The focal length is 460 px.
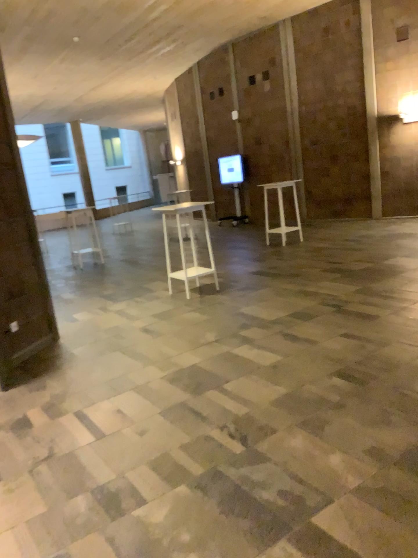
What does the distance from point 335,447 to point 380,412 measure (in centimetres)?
44

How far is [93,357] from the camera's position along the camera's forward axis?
170 inches

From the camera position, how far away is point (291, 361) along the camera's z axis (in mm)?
3637

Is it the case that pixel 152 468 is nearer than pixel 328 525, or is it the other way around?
pixel 328 525

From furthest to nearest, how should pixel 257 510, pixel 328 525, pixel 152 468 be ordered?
pixel 152 468
pixel 257 510
pixel 328 525

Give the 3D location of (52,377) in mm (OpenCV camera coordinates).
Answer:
(-1337, 893, 3988)

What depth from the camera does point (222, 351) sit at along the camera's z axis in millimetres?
4082

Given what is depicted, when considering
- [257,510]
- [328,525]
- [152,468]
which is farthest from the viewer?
[152,468]

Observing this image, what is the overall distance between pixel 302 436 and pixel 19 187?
12.2 ft

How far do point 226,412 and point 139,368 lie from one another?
3.83 ft

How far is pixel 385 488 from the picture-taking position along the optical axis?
2.15 meters

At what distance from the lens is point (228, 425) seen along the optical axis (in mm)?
2854

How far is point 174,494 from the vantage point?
7.50 ft

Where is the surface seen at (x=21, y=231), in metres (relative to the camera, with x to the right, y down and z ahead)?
(-1.87, -0.42, 4.66)

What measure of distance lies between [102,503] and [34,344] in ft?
8.28

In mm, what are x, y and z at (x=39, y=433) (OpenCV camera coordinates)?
(-1114, 1060, 3066)

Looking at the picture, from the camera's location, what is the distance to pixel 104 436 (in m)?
2.92

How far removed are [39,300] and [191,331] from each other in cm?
160

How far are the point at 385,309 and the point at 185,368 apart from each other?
6.73ft

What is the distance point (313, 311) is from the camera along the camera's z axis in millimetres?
4734

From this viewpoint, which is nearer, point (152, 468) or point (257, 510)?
point (257, 510)

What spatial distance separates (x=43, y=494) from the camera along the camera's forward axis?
2.42m

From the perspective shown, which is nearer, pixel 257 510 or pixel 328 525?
pixel 328 525
